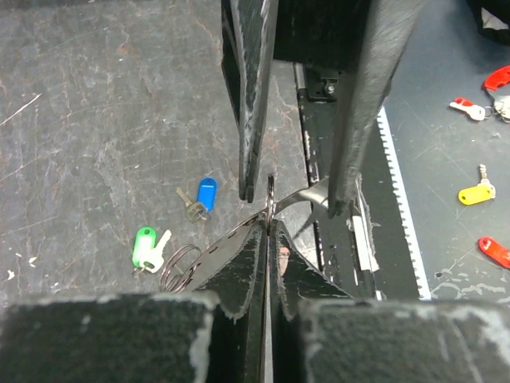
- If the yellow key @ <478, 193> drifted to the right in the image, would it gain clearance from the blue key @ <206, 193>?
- Yes.
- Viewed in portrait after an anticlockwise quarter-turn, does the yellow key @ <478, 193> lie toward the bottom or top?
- Top.
